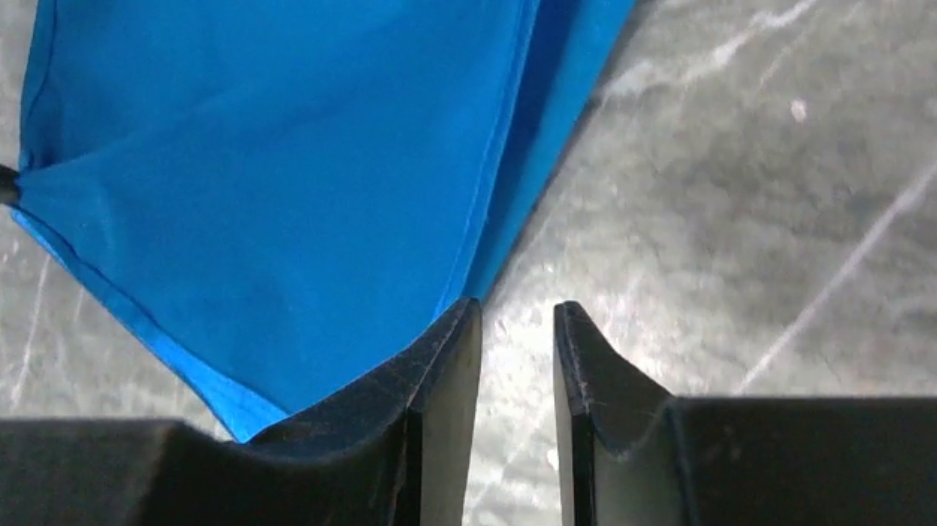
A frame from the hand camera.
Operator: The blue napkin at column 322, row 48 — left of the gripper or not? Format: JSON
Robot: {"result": true}
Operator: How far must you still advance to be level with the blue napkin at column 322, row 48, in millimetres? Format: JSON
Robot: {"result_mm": 112}
